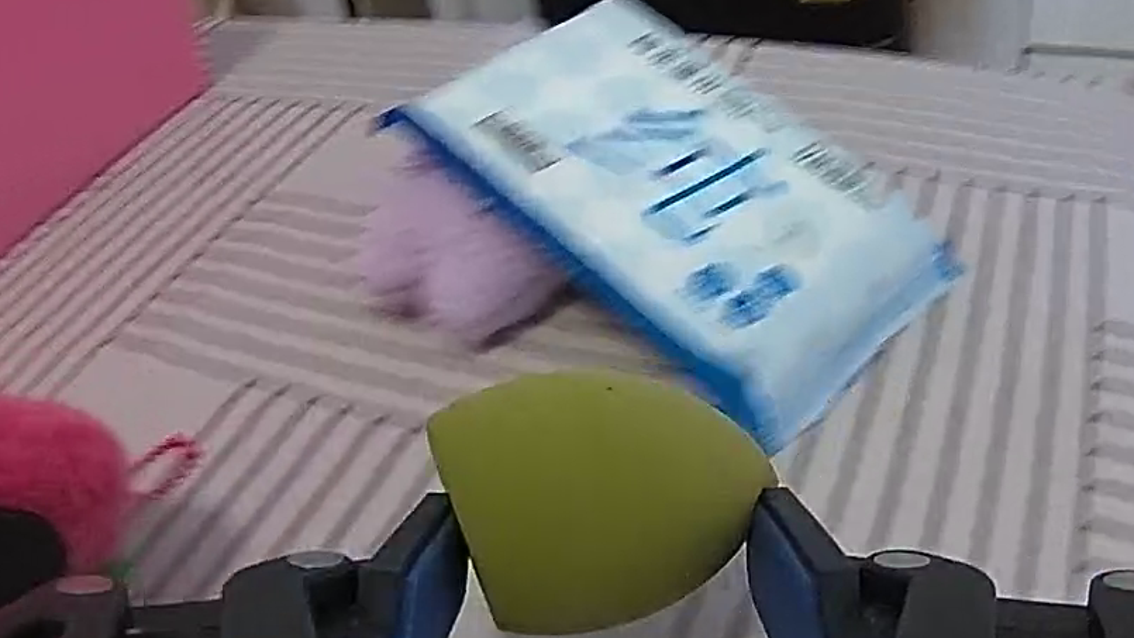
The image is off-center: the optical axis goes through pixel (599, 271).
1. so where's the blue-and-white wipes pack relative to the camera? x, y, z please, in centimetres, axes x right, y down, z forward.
(3.1, -1.1, 24.0)
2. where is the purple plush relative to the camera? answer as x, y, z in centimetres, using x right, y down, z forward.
(-3.8, -0.7, 25.2)
